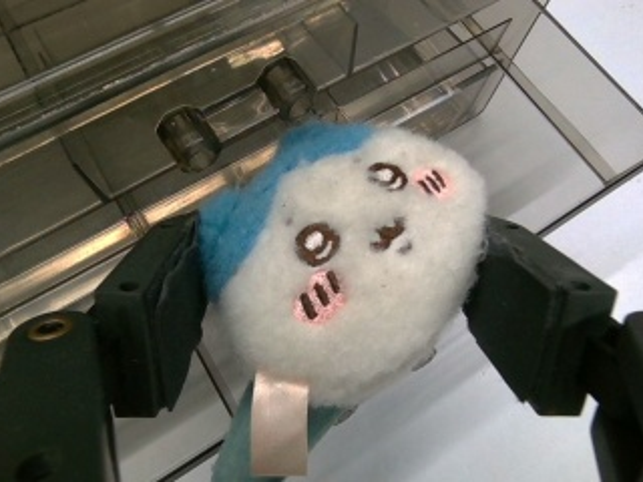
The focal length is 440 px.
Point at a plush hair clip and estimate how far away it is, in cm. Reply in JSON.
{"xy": [342, 242], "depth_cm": 7.3}
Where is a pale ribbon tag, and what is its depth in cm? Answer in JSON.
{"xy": [280, 396], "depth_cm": 7.2}
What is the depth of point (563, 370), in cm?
7.2
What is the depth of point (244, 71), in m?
0.10
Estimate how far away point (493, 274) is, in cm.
8.2
